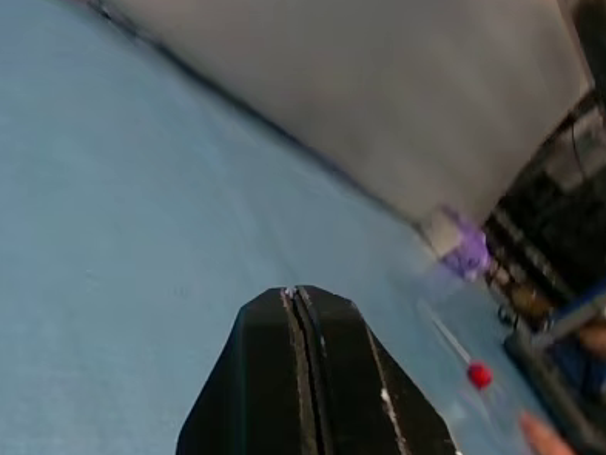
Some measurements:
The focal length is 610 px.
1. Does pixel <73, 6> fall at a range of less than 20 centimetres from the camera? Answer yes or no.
No
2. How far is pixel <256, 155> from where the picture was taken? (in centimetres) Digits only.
59.1
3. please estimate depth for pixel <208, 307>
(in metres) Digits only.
0.341
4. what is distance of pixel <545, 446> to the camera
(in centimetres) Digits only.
73.3
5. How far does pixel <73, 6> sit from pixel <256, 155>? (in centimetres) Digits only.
21.4
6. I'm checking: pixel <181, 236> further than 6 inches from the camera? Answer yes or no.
Yes
